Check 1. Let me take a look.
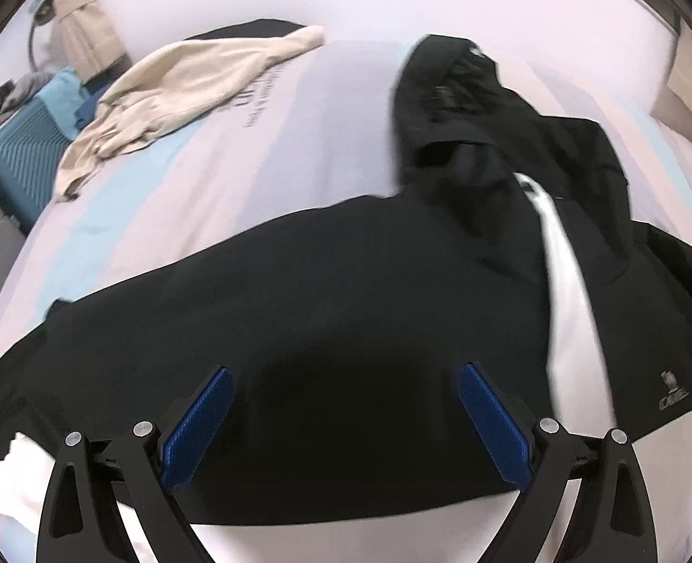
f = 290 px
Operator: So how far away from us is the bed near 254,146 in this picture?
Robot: The bed near 254,146 sits about 292 mm away.
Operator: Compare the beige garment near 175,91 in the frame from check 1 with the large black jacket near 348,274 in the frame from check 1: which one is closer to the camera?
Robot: The closer one is the large black jacket.
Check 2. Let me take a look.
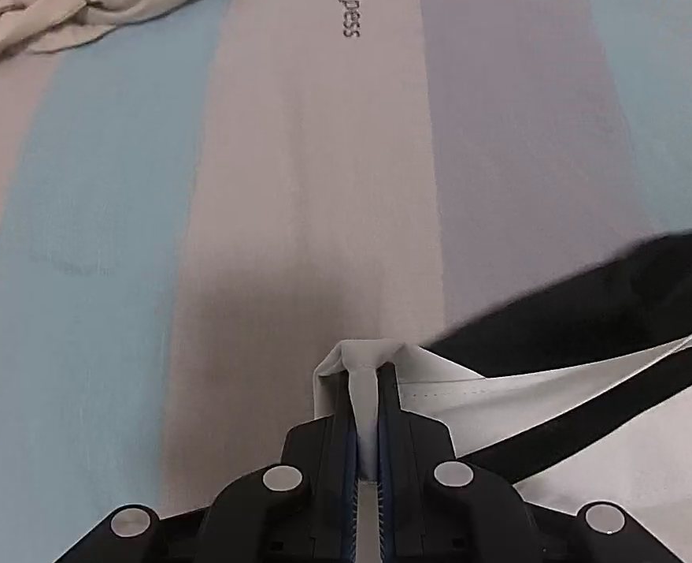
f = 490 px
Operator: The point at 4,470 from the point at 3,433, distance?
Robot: Just about 23 mm.
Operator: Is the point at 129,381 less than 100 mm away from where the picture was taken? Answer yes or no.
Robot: no
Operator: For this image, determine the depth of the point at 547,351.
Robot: Approximately 230 mm.
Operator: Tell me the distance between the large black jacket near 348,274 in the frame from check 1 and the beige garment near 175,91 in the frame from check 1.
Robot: Roughly 517 mm in a straight line.
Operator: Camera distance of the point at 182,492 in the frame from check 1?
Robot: 100 mm or so.
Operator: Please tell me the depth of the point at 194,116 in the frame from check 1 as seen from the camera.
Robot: I'd estimate 356 mm.
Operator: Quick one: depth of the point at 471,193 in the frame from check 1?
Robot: Maybe 157 mm.
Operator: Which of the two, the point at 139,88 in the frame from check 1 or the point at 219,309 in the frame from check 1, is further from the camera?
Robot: The point at 139,88 in the frame from check 1 is farther.
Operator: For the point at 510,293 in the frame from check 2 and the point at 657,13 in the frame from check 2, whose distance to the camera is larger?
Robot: The point at 657,13 in the frame from check 2 is the farther one.
